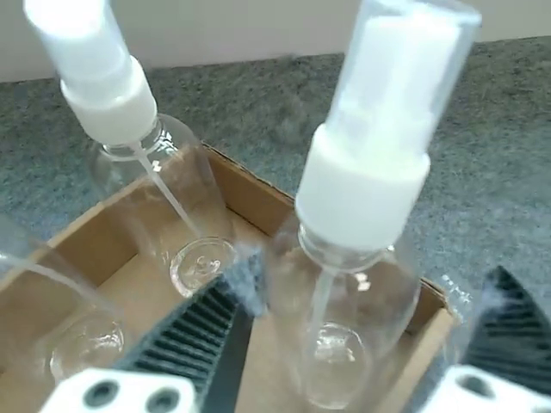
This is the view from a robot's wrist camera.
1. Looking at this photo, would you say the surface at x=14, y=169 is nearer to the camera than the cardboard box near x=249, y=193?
No.
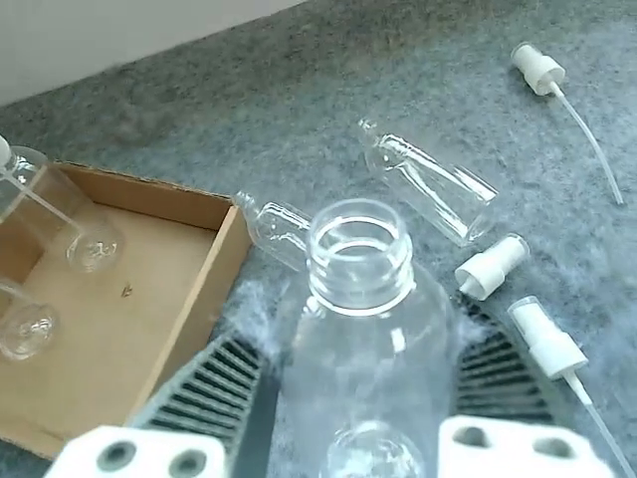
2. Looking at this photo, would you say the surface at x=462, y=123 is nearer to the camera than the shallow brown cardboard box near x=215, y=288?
No.
